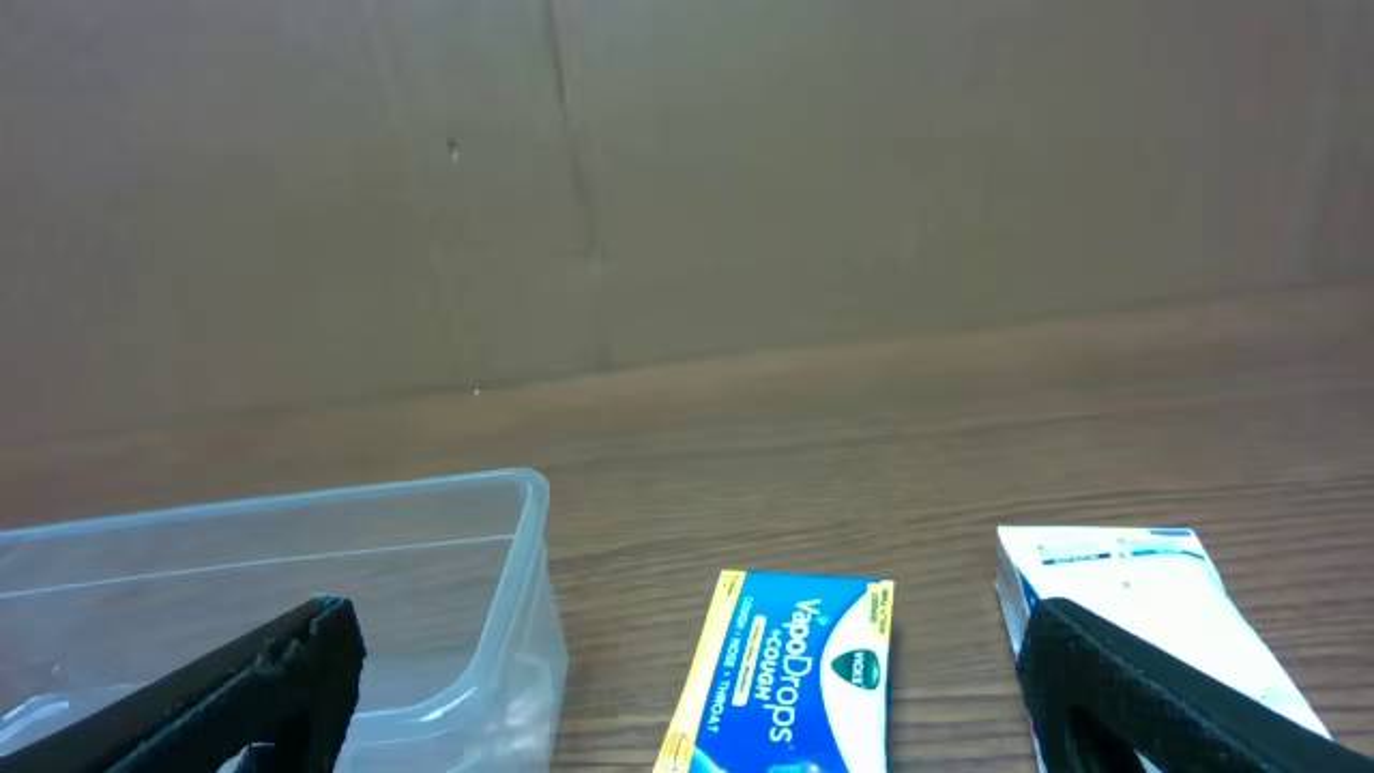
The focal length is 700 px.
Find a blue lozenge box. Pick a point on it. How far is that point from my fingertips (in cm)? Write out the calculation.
Where the fingertips would meet: pixel (679, 639), depth ≈ 9.5 cm
Blue lozenge box: pixel (780, 711), depth ≈ 25.7 cm
Forward = object depth − fingertip depth = 25.7 − 9.5 = 16.2 cm
Right of the fingertips ≈ 3.7 cm
Down from the fingertips ≈ 8.7 cm
Straight-line distance = √(forward² + right² + down²) = √(16.2² + 3.7² + 8.7²) = 18.8 cm
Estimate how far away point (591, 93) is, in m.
0.55
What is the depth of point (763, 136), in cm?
56.1
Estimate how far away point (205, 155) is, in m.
0.58
